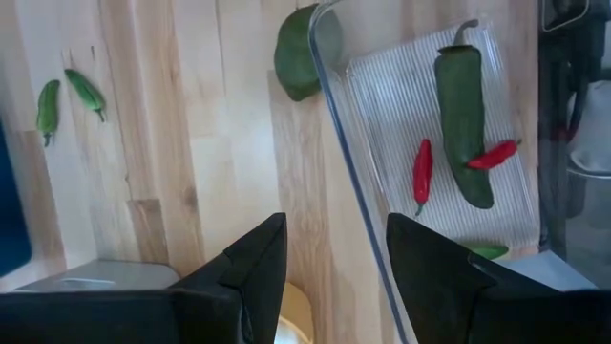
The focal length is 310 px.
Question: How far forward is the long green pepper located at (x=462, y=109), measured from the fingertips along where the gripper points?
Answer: Around 14.3 cm forward.

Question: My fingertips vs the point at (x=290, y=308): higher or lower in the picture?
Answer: The fingertips are higher in the picture.

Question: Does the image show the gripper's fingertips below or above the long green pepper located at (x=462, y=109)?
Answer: The gripper's fingertips appear below the long green pepper located at (x=462, y=109) in the image.

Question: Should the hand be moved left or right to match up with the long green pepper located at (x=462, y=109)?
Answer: Hmm, right.

